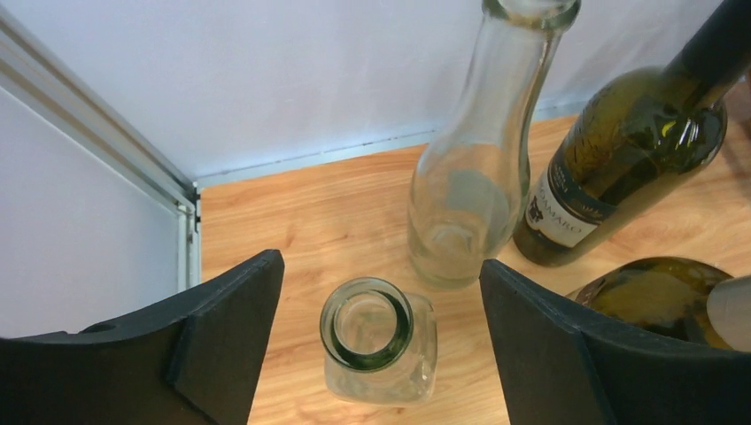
I'm aiming for the dark wine bottle at (669, 294): left or right from here?
1. right
2. left
-> 1.
